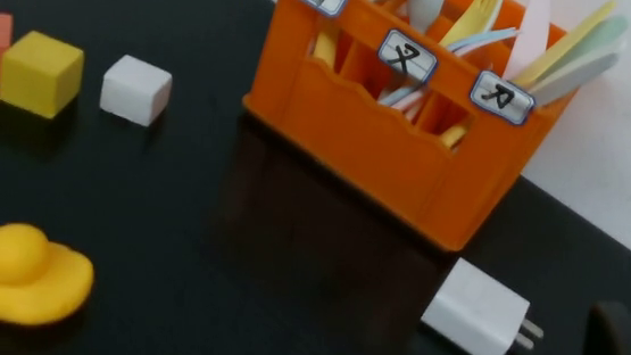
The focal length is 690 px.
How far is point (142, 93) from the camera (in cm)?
45.3
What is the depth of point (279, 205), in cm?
45.1
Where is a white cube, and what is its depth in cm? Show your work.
Position in the image: (138, 89)
Edges: (105, 77), (166, 104)
Size in the image = √((166 − 105)² + (104 − 77)²) = 67 px
Physical size ≈ 4.3 cm
Distance from the camera = focal length × physical size / size in the image = 690 × 4.3 / 67 = 44.3 cm
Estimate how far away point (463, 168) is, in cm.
44.6
